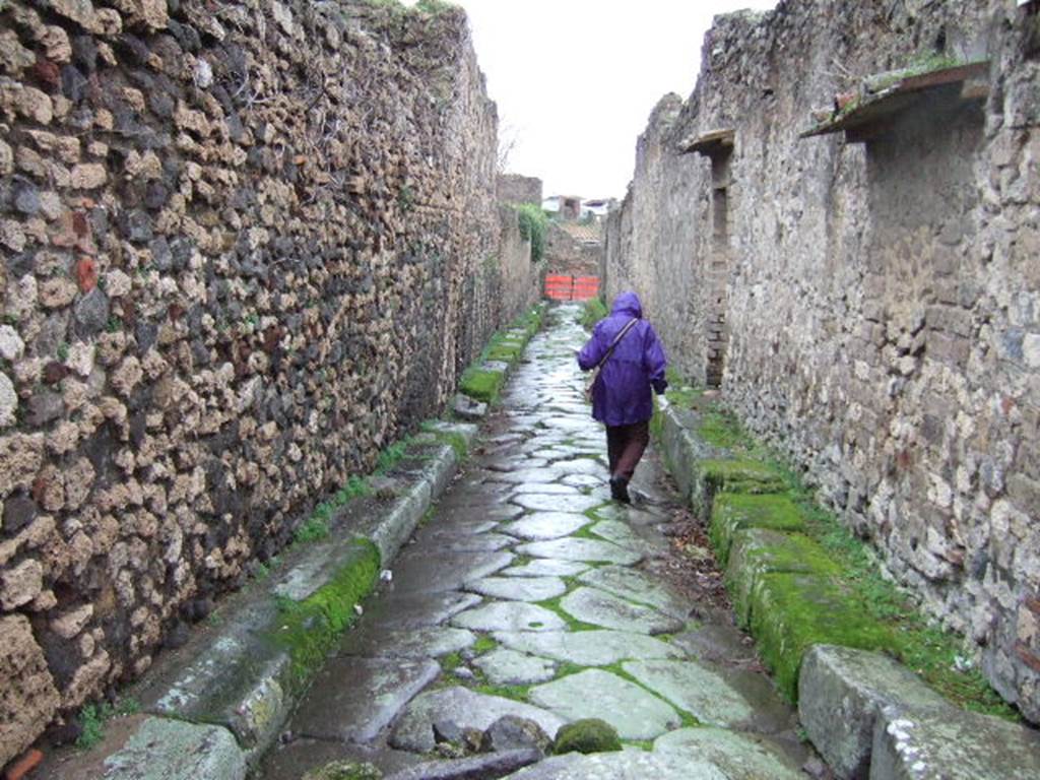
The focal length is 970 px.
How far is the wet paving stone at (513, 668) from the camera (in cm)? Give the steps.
Opposite edges: (472, 664), (555, 667)
Real size ~ 33.8 cm
Size in the image = sqrt((555 - 472)**2 + (667 - 664)**2) = 83 px
Depth = focal length * real size / size in the image = 970 * 33.8 / 83 = 395.0 cm
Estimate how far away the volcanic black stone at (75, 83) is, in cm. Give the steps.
Opposite edges: (74, 65), (74, 102)
Real size ~ 10.0 cm
Size in the image = 102 - 65 = 37 px
Depth = focal length * real size / size in the image = 970 * 10.0 / 37 = 262.2 cm
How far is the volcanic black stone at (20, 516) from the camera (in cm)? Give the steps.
Opposite edges: (18, 494), (18, 530)
Real size ~ 8.9 cm
Size in the image = 530 - 494 = 36 px
Depth = focal length * real size / size in the image = 970 * 8.9 / 36 = 239.8 cm
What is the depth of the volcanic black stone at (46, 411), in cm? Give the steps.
Opposite edges: (26, 413), (62, 413)
Real size ~ 9.3 cm
Size in the image = 62 - 26 = 36 px
Depth = focal length * real size / size in the image = 970 * 9.3 / 36 = 250.6 cm
